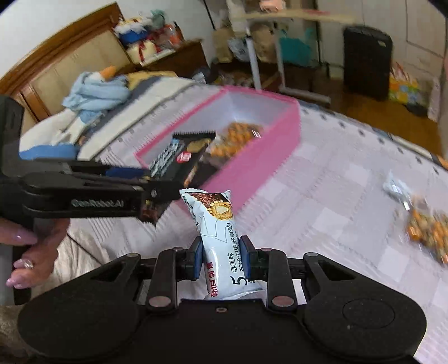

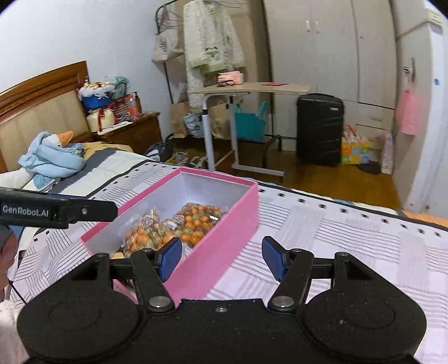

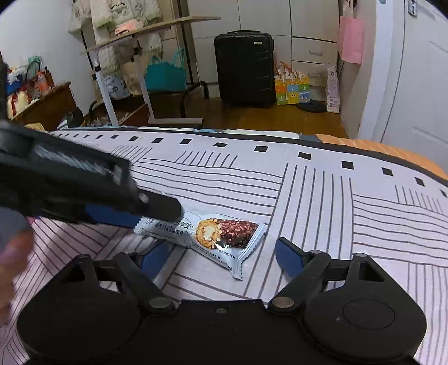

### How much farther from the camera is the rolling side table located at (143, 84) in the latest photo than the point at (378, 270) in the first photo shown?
32.4 inches

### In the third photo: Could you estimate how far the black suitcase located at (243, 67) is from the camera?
44.1 inches

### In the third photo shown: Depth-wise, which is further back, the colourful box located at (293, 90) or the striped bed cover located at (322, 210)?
the colourful box

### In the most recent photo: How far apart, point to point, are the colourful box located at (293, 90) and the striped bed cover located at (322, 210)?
54.1 inches

